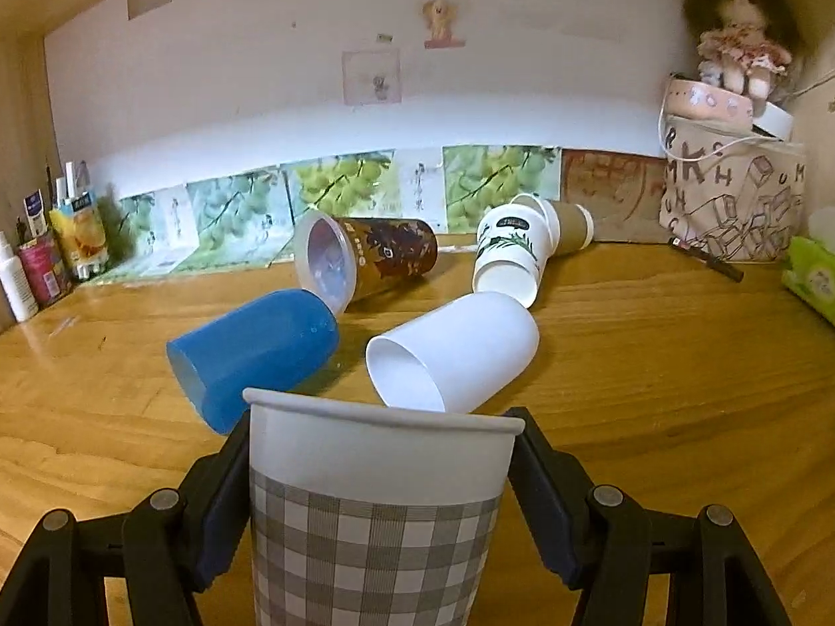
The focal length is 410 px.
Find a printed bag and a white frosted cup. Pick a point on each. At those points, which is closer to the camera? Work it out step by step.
Printed bag: pixel (734, 202), depth ≈ 33.9 cm
White frosted cup: pixel (461, 352), depth ≈ 21.0 cm
Compare the depths: 21.0 < 33.9
Closer to the camera: white frosted cup
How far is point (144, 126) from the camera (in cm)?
49.2
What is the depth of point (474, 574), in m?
0.079
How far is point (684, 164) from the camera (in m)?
0.388
